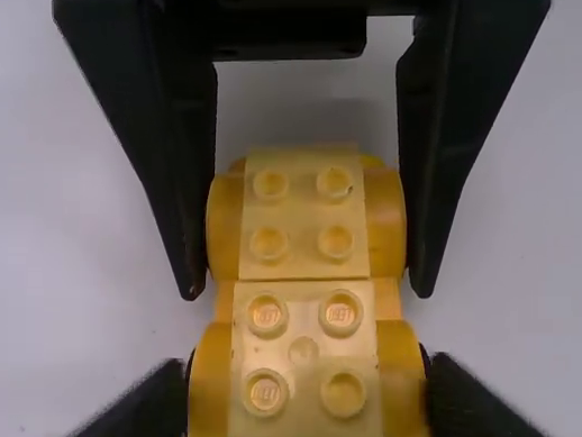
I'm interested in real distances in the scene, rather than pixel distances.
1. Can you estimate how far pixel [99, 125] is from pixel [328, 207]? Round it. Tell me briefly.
The Euclidean distance from pixel [328, 207] to pixel [99, 125] measures 11 cm.
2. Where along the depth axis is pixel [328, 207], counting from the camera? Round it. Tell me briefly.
The range from the camera to pixel [328, 207] is 11 cm.
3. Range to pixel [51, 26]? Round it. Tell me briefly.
Along the camera's viewing axis, pixel [51, 26] is 21 cm out.
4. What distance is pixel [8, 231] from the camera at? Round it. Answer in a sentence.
In this image, the depth of pixel [8, 231] is roughly 16 cm.
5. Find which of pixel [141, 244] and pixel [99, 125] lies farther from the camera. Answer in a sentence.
Between pixel [141, 244] and pixel [99, 125], the more distant from the lens is pixel [99, 125].
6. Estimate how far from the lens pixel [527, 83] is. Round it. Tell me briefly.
The scene depth at pixel [527, 83] is 18 cm.
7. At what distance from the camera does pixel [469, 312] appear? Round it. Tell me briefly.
Pixel [469, 312] sits 14 cm from the camera.
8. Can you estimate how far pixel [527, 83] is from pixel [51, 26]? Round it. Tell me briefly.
The Euclidean distance from pixel [51, 26] to pixel [527, 83] measures 21 cm.
